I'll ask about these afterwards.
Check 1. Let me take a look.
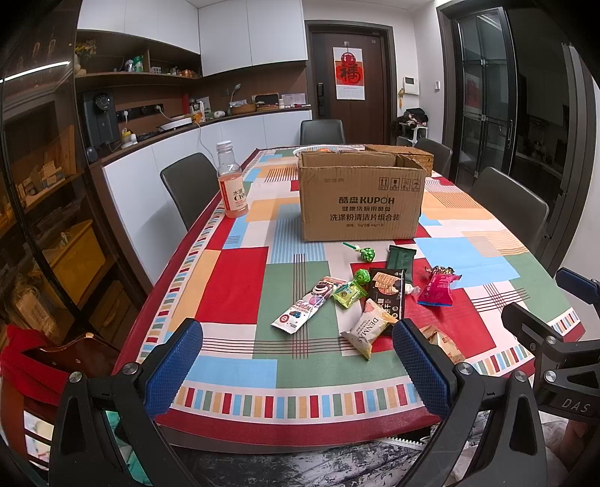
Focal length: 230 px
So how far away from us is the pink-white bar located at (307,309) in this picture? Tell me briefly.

Close to 30.3 centimetres.

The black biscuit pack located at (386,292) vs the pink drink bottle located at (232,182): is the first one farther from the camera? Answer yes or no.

No

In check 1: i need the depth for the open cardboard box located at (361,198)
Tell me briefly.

Somewhere near 38.5 centimetres.

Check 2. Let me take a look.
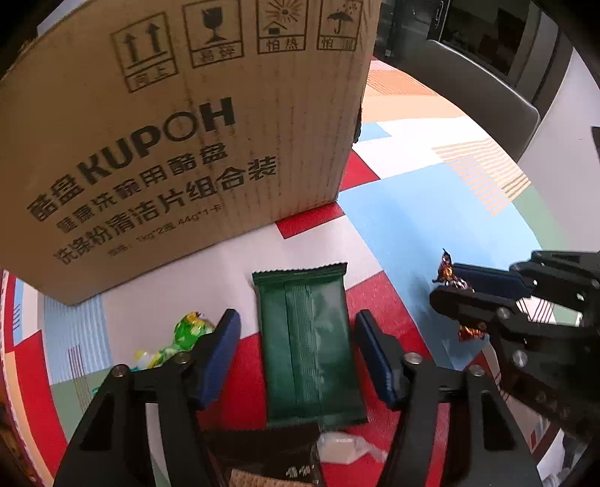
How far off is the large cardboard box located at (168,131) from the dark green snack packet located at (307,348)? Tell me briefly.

Approximately 11.5 centimetres.

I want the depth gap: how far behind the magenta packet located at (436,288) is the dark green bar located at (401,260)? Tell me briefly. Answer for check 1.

Roughly 8.2 centimetres farther from the camera.

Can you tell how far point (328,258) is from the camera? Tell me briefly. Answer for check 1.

I'd estimate 41.2 centimetres.

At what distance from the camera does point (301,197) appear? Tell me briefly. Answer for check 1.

39.3 centimetres from the camera.

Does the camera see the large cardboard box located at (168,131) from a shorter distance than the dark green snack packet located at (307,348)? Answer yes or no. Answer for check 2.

Yes

